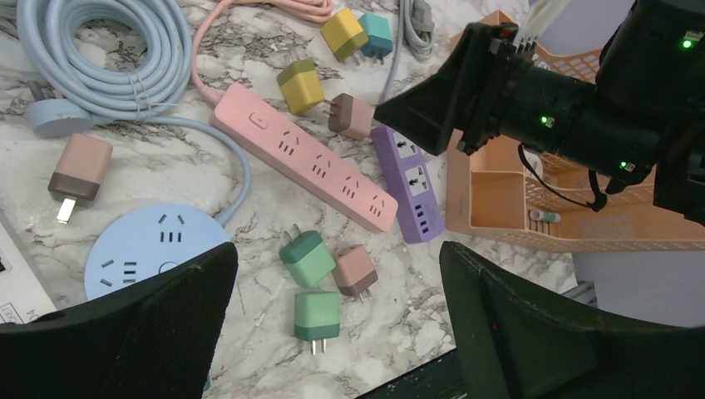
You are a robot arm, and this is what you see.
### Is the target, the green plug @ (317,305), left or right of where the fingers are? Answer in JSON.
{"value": "left"}

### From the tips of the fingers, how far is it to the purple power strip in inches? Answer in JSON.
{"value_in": 12.4}

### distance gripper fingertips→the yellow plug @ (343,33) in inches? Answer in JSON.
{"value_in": 13.5}

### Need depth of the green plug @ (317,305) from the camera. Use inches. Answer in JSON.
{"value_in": 14.1}

